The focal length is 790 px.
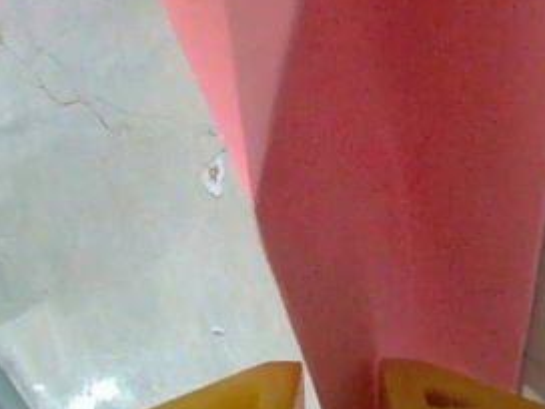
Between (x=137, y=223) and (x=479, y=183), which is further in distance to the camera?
(x=137, y=223)

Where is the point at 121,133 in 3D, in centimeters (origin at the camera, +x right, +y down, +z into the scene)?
(-3.0, -1.5, 16.1)

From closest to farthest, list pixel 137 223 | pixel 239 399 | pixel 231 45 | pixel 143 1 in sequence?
pixel 239 399, pixel 231 45, pixel 143 1, pixel 137 223

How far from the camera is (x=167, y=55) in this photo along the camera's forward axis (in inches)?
5.33

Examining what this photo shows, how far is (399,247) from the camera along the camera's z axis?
100 mm

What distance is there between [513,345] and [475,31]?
38 millimetres

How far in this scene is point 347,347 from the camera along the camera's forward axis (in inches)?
3.94

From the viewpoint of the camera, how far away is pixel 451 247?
0.10 metres

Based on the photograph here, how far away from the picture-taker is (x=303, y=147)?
0.319 ft

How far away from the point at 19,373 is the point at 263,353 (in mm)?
171

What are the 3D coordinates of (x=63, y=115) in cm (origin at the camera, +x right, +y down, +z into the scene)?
(-4.7, -2.0, 18.1)

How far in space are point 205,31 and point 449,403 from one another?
0.07m

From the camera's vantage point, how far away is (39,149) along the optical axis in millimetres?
200

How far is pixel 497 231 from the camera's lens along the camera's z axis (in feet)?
0.29

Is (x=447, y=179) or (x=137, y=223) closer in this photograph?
(x=447, y=179)

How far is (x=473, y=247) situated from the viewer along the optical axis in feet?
0.31

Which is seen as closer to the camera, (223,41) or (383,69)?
(383,69)

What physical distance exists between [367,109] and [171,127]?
0.06m

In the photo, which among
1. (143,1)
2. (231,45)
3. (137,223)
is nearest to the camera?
(231,45)

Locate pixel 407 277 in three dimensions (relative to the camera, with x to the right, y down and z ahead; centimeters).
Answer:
(1.7, 0.9, 10.2)

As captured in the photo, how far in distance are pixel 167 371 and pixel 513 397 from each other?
0.12 meters

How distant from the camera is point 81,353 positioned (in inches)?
8.96

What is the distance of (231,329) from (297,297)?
57 mm
